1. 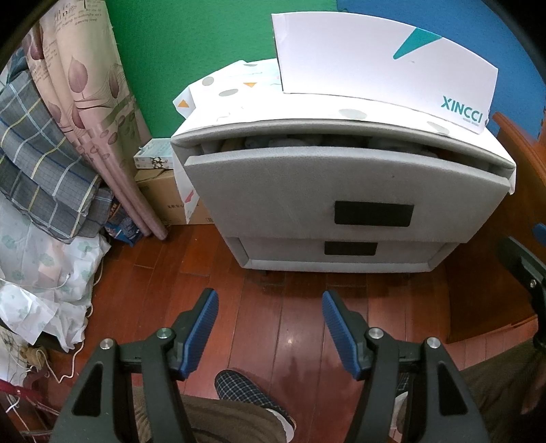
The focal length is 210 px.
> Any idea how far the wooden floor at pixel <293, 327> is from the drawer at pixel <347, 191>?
Roughly 43.7 centimetres.
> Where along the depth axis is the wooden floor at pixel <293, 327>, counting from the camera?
The camera is 54.6 centimetres from the wooden floor at pixel <293, 327>.
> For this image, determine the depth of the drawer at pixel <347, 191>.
Roughly 24.7 centimetres.
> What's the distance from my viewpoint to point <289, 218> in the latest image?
About 30.3 centimetres from the camera.
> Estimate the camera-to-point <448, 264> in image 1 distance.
54.5 centimetres.
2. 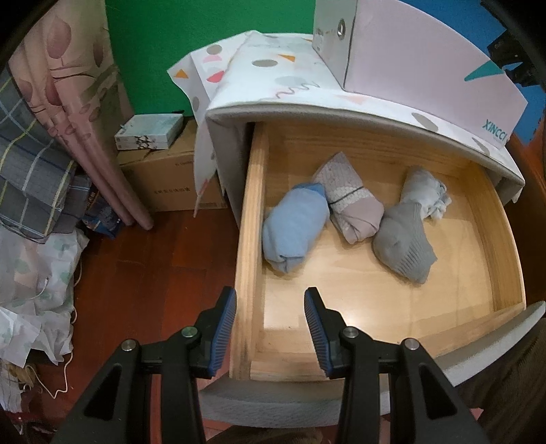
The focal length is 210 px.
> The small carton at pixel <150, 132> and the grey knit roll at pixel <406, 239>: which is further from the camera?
I'd go with the small carton.
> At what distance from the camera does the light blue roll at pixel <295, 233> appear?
About 18.8 centimetres from the camera.
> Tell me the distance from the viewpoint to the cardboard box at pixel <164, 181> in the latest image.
Close to 49.7 centimetres.
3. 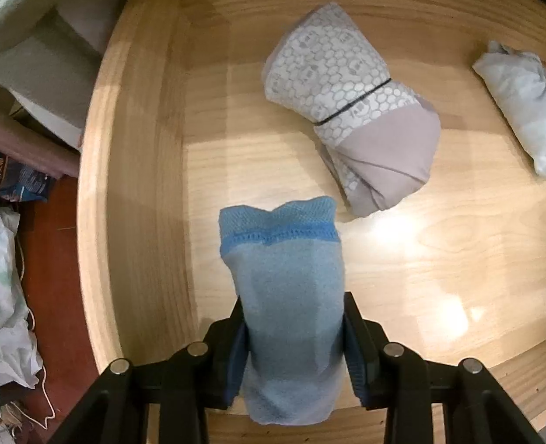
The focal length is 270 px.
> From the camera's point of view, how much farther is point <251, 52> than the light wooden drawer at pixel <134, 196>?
I'd say 5.3 centimetres.
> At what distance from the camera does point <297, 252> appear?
8.6 centimetres from the camera.
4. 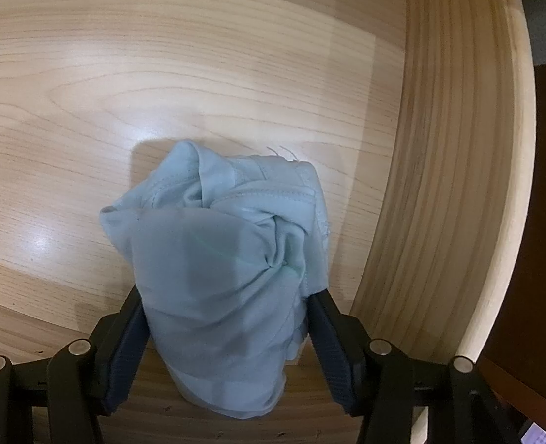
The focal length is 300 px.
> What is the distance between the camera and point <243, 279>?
Point <243, 279> sits about 7.6 centimetres away.
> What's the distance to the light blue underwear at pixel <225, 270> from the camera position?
The camera is 7.5 centimetres from the light blue underwear at pixel <225, 270>.
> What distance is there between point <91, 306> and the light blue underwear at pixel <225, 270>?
That's roughly 8.9 centimetres.
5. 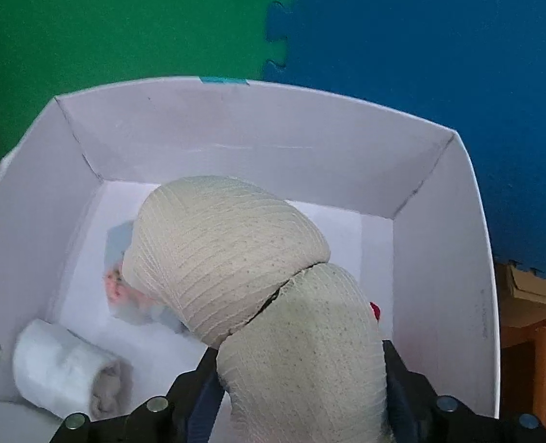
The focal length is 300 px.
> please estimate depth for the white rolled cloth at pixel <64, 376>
13.8 centimetres.
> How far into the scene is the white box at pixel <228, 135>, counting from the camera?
The camera is 21.3 centimetres from the white box at pixel <228, 135>.
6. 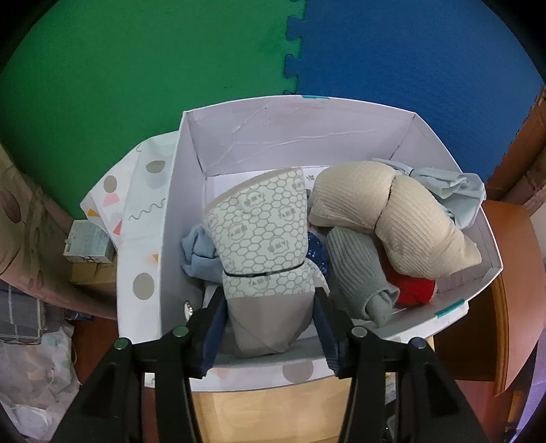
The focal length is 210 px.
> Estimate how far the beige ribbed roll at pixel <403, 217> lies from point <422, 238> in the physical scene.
Estimated: 2.3 centimetres.
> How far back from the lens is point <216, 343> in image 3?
It's about 7.6 centimetres away.
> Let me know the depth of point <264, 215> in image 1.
Somewhere near 30.4 centimetres.
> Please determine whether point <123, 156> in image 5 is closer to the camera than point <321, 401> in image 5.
No
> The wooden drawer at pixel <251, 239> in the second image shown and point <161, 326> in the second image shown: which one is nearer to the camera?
Closer: the wooden drawer at pixel <251, 239> in the second image shown
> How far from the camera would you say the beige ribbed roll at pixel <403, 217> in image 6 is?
About 13.3 centimetres from the camera.
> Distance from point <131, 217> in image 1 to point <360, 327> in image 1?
Around 73.4 centimetres, point to point.
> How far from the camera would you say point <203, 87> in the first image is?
38.5 centimetres from the camera.
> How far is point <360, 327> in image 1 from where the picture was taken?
Somewhere near 7.8 centimetres.
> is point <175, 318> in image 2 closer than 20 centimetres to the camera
No
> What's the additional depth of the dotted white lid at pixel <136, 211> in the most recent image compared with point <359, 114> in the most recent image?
Depth difference is 3.8 centimetres.
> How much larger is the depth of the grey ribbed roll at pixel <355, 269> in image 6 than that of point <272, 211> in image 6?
It's 5.7 centimetres deeper.
